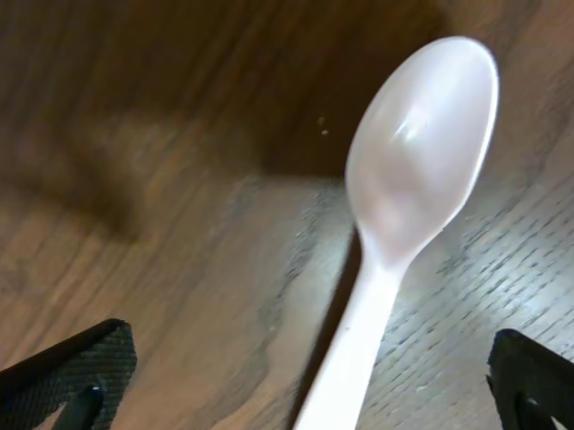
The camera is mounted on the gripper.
How much more forward travel do the fingers need to be level with the white plastic spoon seen at (413, 143)?
1. 0.028 m 2. 0.065 m 3. 0.043 m
1
vertical gripper-frame offset to the white plastic spoon seen at (413, 143)?
1. up by 0.046 m 2. down by 0.046 m
1
The white plastic spoon seen at (413, 143) - right of the hand or not?
1. Yes 2. No
1
